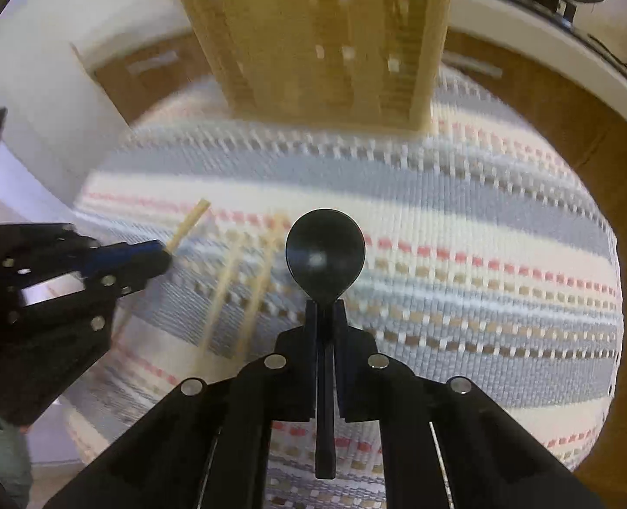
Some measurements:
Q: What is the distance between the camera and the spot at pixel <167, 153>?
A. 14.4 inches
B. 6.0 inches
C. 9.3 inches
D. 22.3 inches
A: C
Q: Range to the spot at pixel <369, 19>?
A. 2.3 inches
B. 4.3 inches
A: B
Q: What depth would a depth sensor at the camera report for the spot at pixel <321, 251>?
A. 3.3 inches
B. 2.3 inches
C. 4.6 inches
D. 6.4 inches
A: C
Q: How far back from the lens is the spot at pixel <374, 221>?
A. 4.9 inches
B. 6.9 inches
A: B
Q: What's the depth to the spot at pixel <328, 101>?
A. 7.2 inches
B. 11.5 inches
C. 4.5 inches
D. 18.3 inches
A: A
